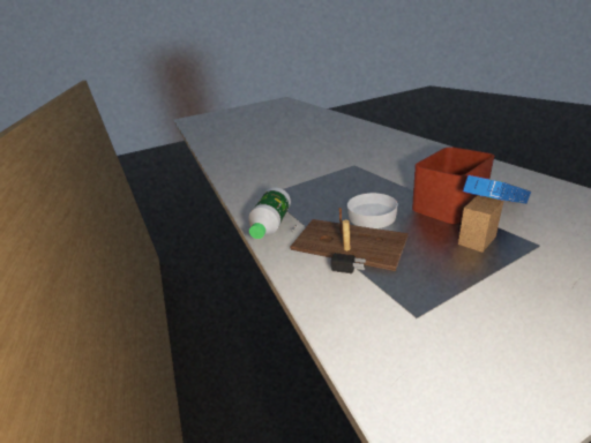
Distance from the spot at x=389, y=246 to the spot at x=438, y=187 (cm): 15.7 centimetres
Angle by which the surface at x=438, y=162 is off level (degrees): 89 degrees
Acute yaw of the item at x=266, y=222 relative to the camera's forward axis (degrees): 18 degrees
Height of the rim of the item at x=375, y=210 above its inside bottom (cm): 2.4 centimetres
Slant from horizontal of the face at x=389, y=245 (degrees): 0 degrees
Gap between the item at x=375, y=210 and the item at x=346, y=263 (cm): 12.0 centimetres
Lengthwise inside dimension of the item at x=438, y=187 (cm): 12.6 centimetres
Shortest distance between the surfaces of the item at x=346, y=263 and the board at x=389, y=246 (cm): 0.8 centimetres
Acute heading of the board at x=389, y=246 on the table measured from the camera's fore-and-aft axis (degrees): 59 degrees
